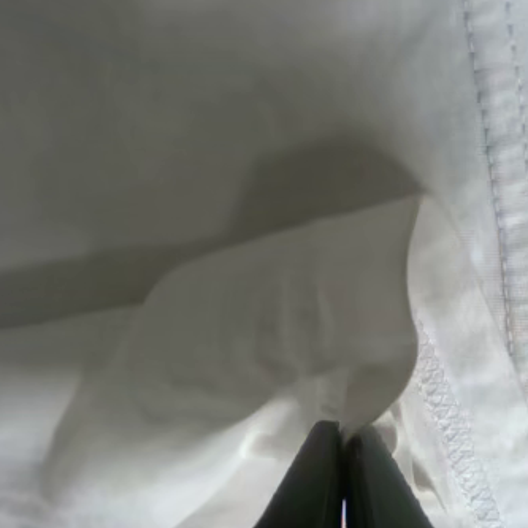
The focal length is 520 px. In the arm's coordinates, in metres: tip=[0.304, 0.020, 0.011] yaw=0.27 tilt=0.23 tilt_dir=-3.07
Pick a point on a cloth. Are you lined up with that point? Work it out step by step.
Cloth: pixel (102, 124)
Spot straight below the gripper: (363, 383)
Offset right in the picture ~ -0.057 m
Offset up in the picture ~ 0.054 m
Picture right, in the arm's axes = (cos(yaw), sin(yaw)) = (cos(0.27), sin(0.27)) = (0.964, 0.267)
Picture up, in the arm's axes = (-sin(yaw), cos(yaw)) = (-0.267, 0.964)
Move = offset right * picture right + offset up * picture up = -0.057 * (0.964, 0.267) + 0.054 * (-0.267, 0.964) = (-0.069, 0.037) m
New position = tip + move = (0.304, 0.020) + (-0.069, 0.037) = (0.235, 0.057) m
Length of the move = sqrt((-0.069)**2 + 0.037**2) = 0.078 m
Lined up (within 0.02 m)? 0.078 >= 0.02, so no
